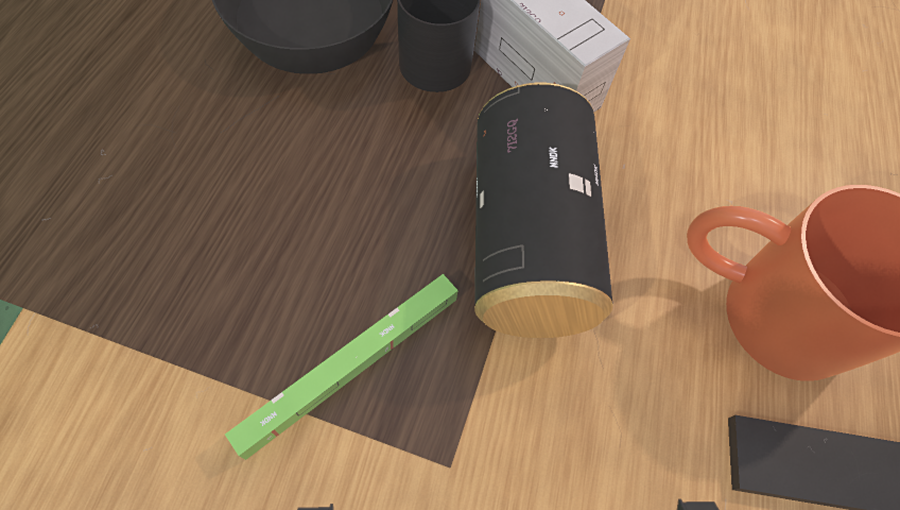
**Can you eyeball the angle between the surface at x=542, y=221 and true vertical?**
80°

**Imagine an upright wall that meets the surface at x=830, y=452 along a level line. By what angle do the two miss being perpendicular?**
0°

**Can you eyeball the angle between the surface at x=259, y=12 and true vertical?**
90°

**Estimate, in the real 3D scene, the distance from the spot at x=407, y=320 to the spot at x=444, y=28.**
168 millimetres

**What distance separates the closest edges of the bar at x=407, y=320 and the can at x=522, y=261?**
12 millimetres

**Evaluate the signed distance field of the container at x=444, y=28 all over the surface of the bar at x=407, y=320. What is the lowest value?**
136 millimetres

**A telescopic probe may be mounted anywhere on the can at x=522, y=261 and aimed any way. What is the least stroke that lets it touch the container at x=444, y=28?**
49 millimetres

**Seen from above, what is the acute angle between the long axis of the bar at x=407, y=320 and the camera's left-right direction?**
40°

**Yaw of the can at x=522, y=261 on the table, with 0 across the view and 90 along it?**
88°

